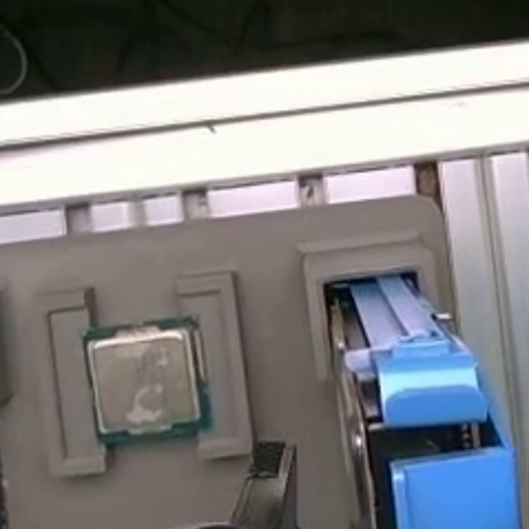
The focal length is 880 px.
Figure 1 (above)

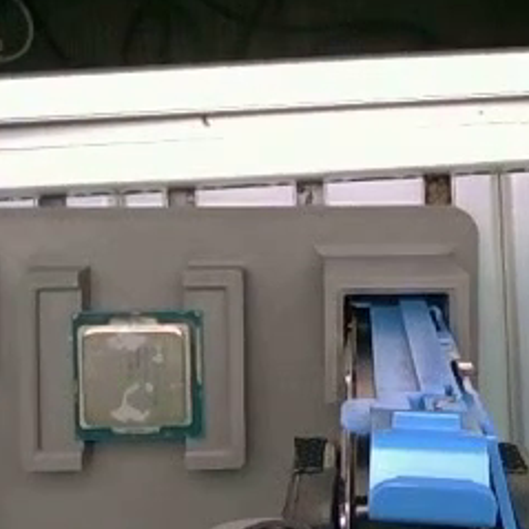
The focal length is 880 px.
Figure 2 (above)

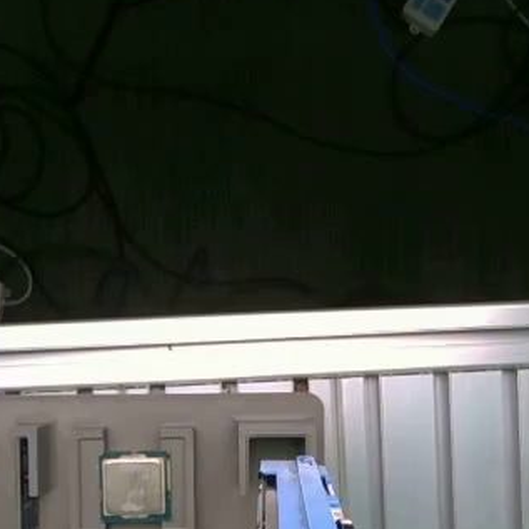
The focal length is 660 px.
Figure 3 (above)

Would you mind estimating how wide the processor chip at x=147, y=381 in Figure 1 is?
36 millimeters.
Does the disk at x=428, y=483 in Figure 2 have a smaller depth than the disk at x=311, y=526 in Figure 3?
Yes.
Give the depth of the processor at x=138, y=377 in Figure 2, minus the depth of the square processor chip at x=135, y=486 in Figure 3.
-91 millimeters.
